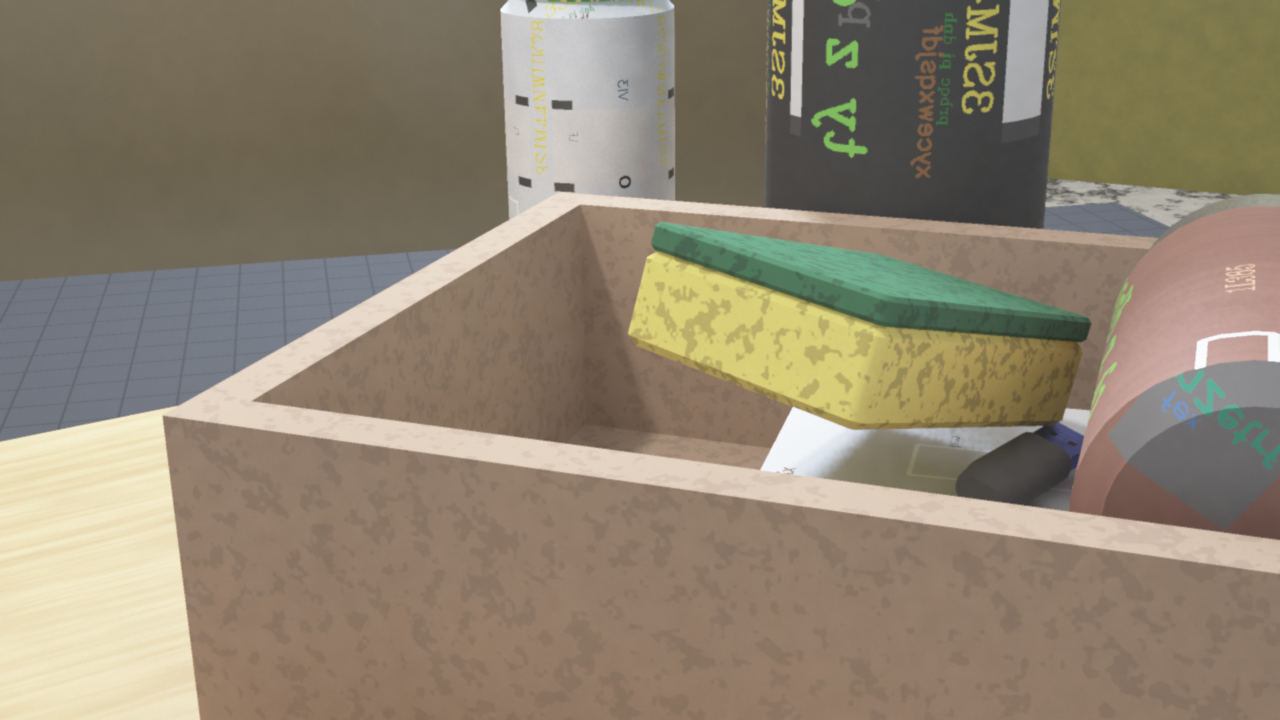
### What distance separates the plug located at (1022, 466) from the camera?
Around 13.7 inches

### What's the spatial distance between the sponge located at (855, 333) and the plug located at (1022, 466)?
Around 2.9 inches

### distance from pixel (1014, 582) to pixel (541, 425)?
Around 8.8 inches

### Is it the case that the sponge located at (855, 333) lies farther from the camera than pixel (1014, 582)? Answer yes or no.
Yes

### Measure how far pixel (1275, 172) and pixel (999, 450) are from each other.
Around 135.9 inches

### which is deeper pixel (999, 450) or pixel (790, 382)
Pixel (999, 450)

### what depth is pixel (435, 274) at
Around 15.8 inches

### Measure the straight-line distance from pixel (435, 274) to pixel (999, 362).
Around 5.9 inches

